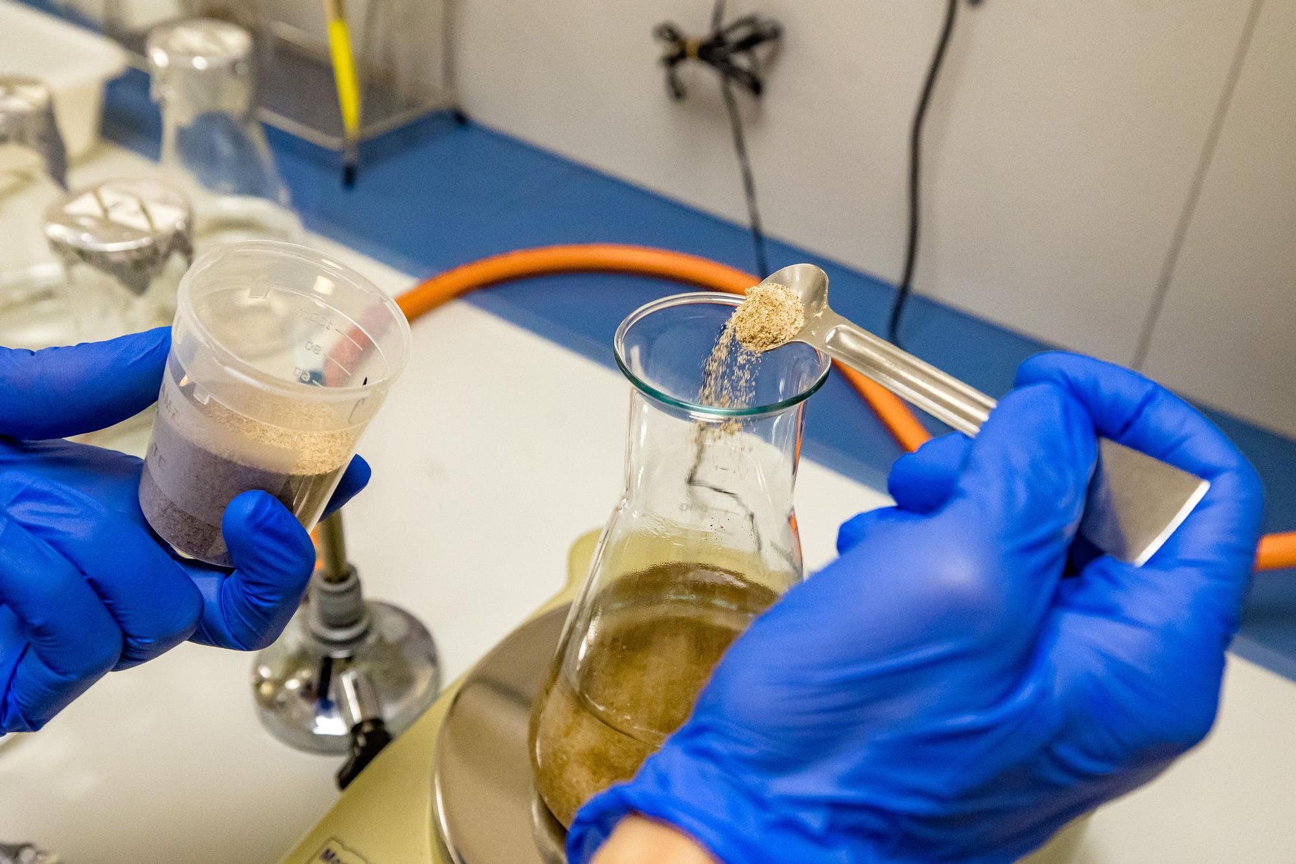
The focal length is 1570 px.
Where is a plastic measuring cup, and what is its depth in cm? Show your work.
Location: (264, 388)
Edges: (173, 546), (337, 264)
Span in pixels = √((337 - 173)² + (546 - 264)²) = 326 px
Real span ≈ 9.5 cm
Distance = focal length · real span / span in pixels = 1570 · 9.5 / 326 = 45.8 cm
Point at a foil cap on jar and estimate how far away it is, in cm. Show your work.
Location: (122, 230)
Edges: (44, 227), (192, 231)
Span in pixels = √((192 - 44)² + (231 - 227)²) = 148 px
Real span ≈ 5.9 cm
Distance = focal length · real span / span in pixels = 1570 · 5.9 / 148 = 62.6 cm
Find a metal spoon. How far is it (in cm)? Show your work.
Location: (1118, 470)
Edges: (761, 283), (1177, 524)
Span in pixels = √((1177 - 761)² + (524 - 283)²) = 481 px
Real span ≈ 13.0 cm
Distance = focal length · real span / span in pixels = 1570 · 13.0 / 481 = 42.4 cm
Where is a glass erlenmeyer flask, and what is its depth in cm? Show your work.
Location: (674, 546)
Edges: (569, 822), (740, 301)
Span in pixels = √((740 - 569)² + (822 - 301)²) = 548 px
Real span ≈ 16.1 cm
Distance = focal length · real span / span in pixels = 1570 · 16.1 / 548 = 46.1 cm
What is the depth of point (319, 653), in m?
0.575
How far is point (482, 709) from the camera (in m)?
0.508
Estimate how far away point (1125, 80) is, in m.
0.711
